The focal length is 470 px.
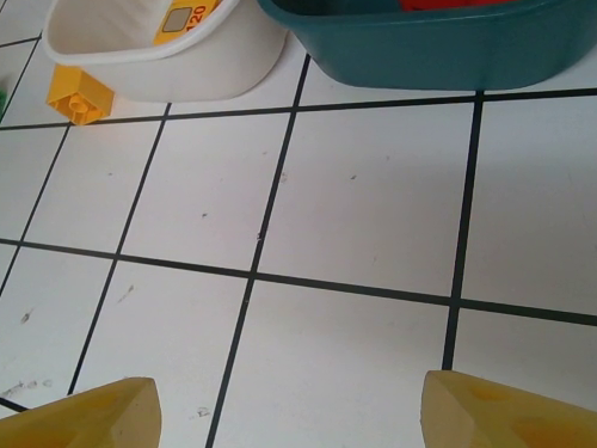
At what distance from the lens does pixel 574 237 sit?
19.0cm

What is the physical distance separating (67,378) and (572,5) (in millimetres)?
300

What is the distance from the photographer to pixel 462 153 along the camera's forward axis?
22.2 centimetres

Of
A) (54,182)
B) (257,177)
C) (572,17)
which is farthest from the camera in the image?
(54,182)

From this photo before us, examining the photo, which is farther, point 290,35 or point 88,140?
point 88,140

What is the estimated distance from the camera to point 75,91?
1.051 feet

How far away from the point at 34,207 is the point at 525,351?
0.330 meters

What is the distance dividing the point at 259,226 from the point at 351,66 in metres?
0.093

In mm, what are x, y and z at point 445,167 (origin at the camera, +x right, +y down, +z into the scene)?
(69, -26, 223)

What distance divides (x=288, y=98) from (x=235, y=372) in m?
0.157

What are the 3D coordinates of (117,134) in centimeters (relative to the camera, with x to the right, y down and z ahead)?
(-13.0, -6.4, 33.2)

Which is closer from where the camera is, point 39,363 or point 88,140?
point 39,363

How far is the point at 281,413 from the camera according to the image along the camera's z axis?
210 mm

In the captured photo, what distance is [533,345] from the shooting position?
0.596 feet

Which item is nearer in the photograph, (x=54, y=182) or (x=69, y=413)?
(x=69, y=413)

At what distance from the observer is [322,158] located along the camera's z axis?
25.3 centimetres

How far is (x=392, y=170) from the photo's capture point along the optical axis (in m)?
0.234

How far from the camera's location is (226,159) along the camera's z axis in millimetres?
281

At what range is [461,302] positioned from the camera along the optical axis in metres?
0.198

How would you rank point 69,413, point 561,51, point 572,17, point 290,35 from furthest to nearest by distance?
point 290,35 > point 561,51 > point 572,17 > point 69,413

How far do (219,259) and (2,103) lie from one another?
1.011 ft

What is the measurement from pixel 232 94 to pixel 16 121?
9.12 inches

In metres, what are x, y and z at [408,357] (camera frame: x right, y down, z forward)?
(0.046, 0.056, 0.198)
